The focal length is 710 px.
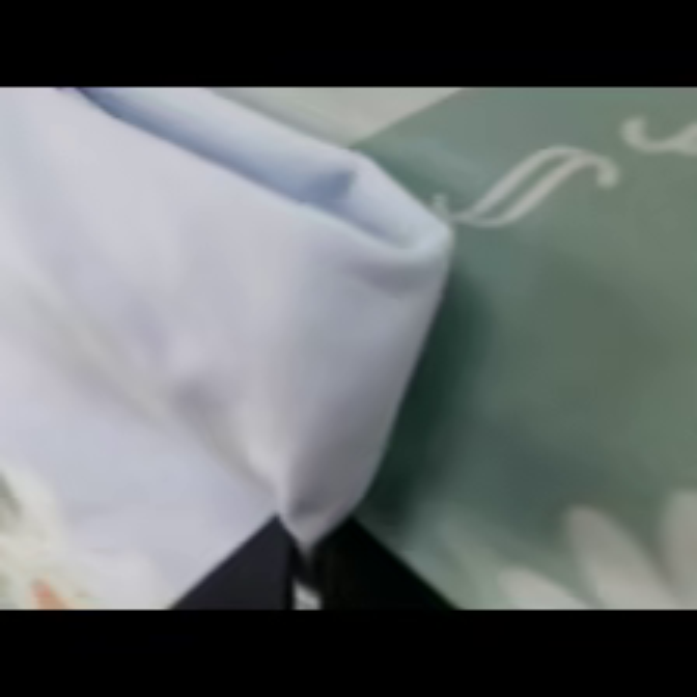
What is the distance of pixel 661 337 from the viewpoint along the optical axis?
10.8 cm

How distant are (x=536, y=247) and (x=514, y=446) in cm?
3.8

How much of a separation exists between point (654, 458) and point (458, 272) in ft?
0.15

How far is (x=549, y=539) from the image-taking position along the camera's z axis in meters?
0.14

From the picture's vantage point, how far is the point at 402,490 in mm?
159

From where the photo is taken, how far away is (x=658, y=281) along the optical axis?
0.347 ft

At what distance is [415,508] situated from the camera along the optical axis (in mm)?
158

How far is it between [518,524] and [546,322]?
0.138 ft

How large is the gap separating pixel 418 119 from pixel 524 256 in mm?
31

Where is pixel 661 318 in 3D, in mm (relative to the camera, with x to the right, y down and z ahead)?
(54, -10, 107)

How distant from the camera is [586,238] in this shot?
111mm

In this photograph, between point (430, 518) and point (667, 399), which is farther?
point (430, 518)

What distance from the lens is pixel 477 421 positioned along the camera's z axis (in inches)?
5.44

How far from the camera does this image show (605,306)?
113mm

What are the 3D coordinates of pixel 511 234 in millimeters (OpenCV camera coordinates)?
(35, -26, 120)

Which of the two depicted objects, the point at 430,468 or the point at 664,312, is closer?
the point at 664,312

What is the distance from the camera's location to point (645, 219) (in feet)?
0.34

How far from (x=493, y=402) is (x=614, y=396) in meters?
0.02

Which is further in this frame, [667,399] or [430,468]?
[430,468]

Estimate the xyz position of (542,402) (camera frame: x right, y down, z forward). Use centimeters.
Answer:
(4.2, 0.3, 12.6)
